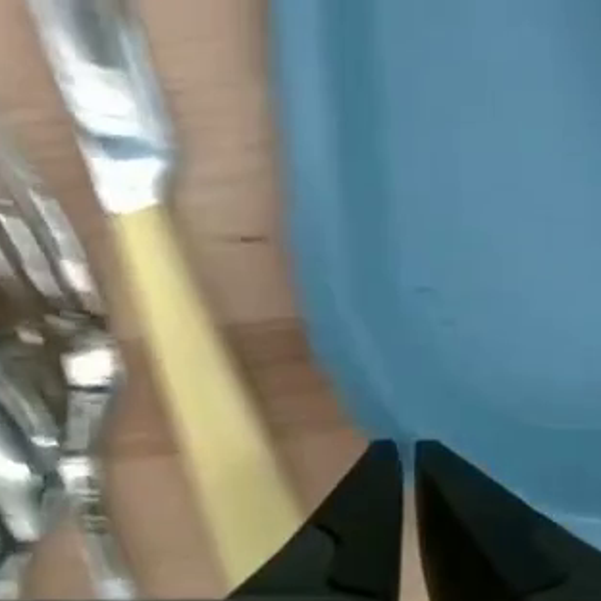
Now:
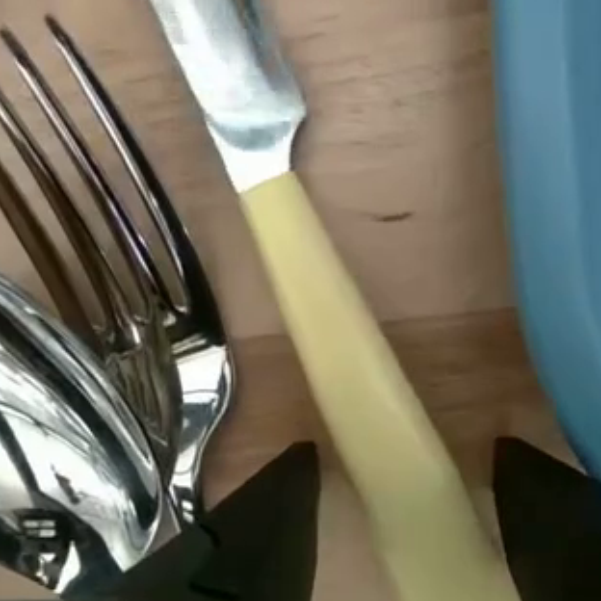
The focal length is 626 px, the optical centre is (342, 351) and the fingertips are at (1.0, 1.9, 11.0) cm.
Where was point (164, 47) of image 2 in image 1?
[58, 99]
